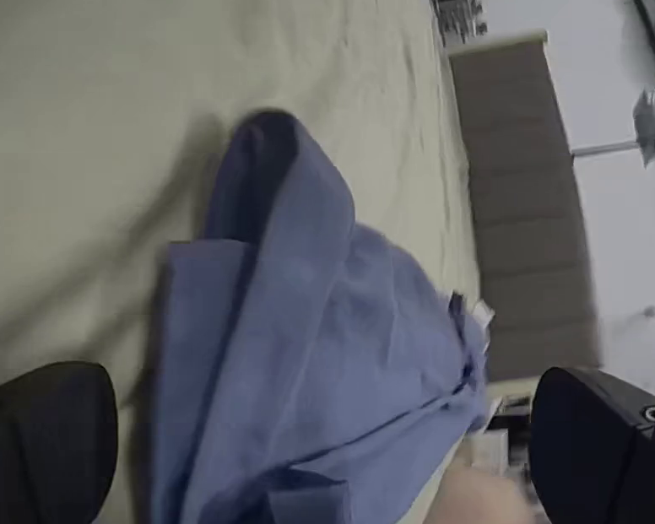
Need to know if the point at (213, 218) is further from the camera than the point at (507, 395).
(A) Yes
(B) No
(B) No
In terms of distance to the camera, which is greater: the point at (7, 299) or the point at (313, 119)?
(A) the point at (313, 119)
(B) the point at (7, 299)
(A) the point at (313, 119)
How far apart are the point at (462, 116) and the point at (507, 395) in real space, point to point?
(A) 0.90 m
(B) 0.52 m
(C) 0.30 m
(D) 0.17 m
(A) 0.90 m
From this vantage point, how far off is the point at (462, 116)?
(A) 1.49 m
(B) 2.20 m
(A) 1.49 m
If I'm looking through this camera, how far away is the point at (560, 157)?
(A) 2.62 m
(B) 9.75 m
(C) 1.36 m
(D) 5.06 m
(C) 1.36 m
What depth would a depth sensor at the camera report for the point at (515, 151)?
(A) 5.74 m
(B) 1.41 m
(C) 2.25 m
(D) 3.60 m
(B) 1.41 m
